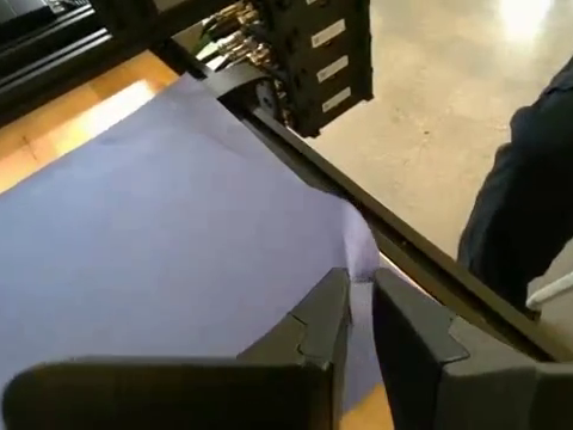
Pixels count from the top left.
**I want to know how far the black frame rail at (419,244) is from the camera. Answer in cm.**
16.6

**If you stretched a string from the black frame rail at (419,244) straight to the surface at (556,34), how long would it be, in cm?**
147.8

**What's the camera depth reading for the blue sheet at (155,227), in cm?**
20.6

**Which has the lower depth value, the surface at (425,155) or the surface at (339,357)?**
surface at (339,357)

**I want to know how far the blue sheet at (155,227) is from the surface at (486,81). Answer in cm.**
123.7

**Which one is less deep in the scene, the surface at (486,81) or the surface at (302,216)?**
surface at (302,216)

